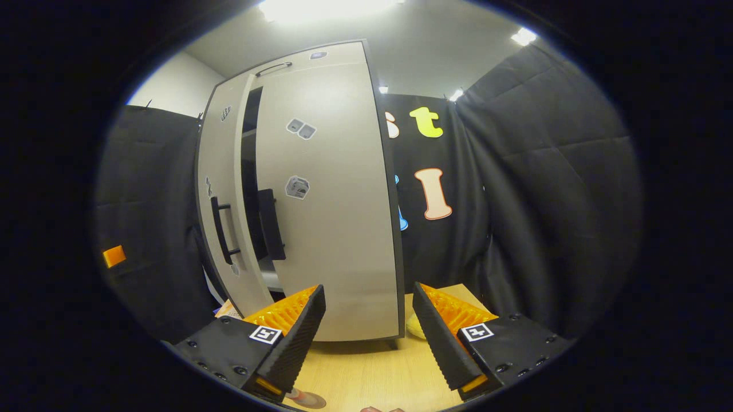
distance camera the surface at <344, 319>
0.335m.

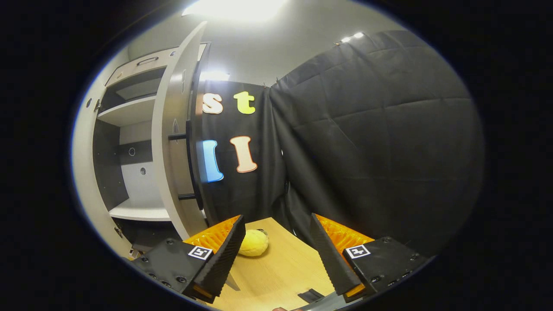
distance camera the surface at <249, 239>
0.531m.

